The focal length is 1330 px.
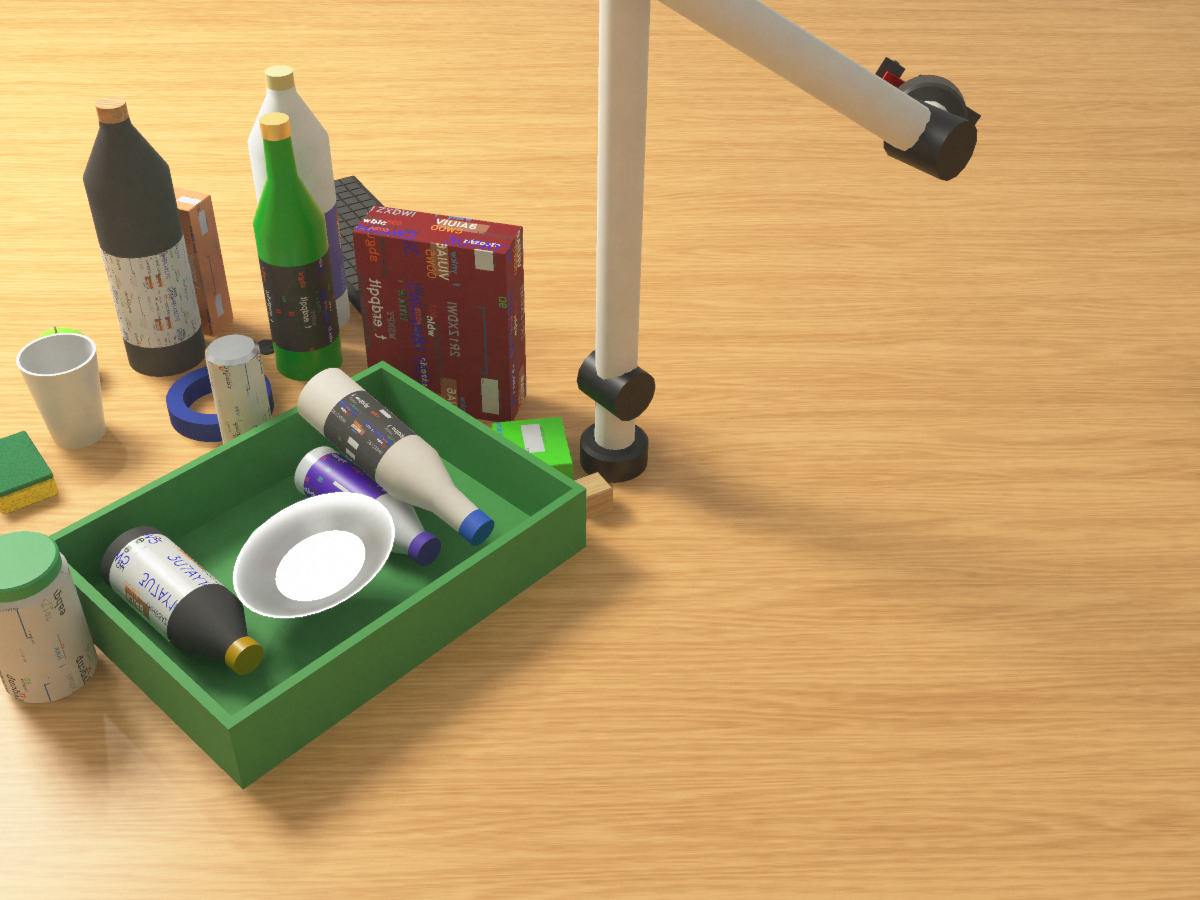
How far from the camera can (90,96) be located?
2.091 meters

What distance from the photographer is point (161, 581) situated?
1.158 metres

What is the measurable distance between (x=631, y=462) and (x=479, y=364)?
0.647ft

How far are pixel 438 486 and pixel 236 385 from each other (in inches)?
9.79

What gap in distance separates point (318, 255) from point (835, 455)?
0.594 meters

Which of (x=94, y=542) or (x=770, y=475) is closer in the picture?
(x=94, y=542)

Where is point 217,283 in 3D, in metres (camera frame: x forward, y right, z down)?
(1.551, -0.448, -0.195)

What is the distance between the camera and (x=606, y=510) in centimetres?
133.5

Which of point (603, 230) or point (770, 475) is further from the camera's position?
point (770, 475)

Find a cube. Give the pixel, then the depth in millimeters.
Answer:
(597, 495), 1315 millimeters

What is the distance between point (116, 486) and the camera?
1.358 metres

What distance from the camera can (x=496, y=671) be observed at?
3.842 ft

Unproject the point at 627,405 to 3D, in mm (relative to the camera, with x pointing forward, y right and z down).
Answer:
(1315, 27, -44)

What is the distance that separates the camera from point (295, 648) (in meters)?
1.184

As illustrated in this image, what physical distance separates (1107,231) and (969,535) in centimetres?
69.7

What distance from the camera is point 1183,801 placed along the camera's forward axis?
1074 millimetres

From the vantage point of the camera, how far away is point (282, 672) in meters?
1.162

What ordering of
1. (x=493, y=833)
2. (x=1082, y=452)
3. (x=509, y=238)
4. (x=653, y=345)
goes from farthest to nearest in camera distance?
(x=653, y=345)
(x=1082, y=452)
(x=509, y=238)
(x=493, y=833)
